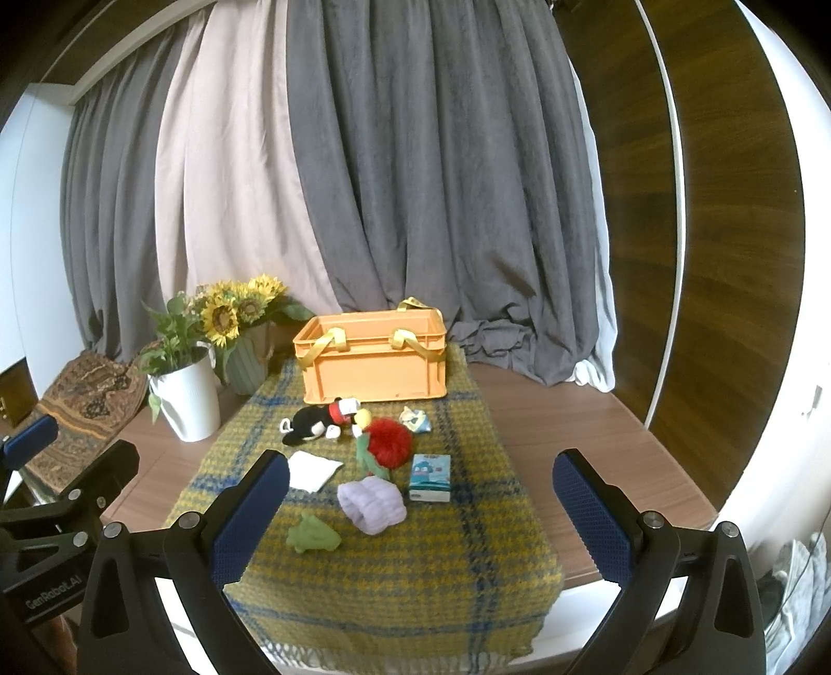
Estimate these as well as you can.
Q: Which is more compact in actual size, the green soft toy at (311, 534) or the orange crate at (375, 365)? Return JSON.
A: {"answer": "green soft toy"}
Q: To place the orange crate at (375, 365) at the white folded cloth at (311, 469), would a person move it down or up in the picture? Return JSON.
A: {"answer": "down"}
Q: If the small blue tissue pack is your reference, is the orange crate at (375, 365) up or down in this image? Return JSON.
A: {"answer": "up"}
